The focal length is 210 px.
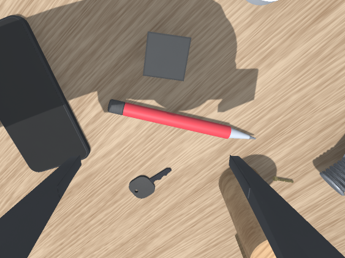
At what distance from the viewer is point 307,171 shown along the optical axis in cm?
23.6

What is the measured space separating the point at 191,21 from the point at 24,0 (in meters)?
0.140

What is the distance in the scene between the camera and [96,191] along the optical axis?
0.234 metres

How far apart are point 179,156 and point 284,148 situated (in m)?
0.107

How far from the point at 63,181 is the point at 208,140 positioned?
14.3 centimetres

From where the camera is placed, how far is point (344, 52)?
0.619ft

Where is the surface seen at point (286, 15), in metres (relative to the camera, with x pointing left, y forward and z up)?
(-0.095, 0.174, 0.094)

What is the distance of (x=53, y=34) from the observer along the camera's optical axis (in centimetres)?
16.8

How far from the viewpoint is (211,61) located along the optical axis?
0.185m

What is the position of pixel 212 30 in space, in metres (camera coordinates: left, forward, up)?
(-0.034, 0.175, 0.085)

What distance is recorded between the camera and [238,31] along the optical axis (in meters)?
0.176

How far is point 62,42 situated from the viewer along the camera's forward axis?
6.74 inches

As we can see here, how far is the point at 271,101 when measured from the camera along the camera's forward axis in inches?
7.98

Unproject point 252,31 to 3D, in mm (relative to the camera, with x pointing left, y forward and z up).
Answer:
(-67, 177, 84)

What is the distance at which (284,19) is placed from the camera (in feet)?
0.574
